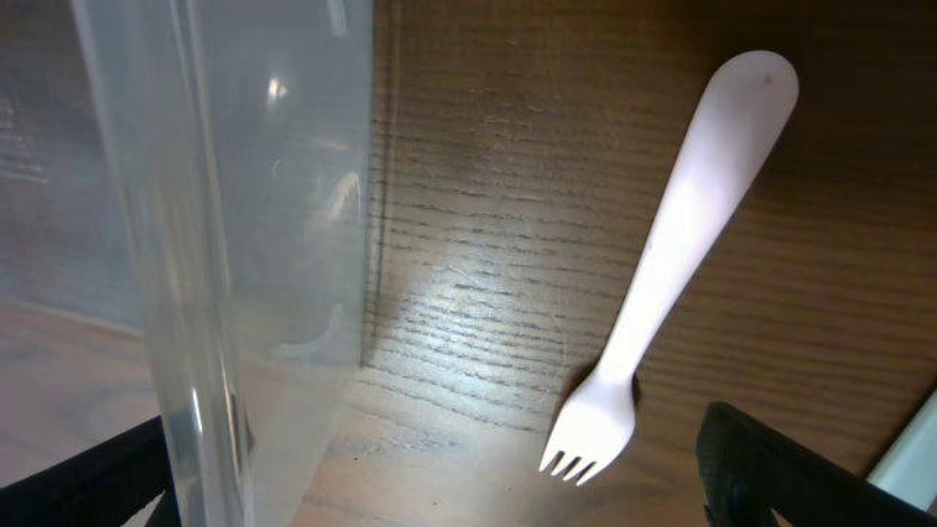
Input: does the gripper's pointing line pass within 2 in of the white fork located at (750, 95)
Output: Nope
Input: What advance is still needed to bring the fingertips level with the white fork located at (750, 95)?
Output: 2.1 in from the fingertips.
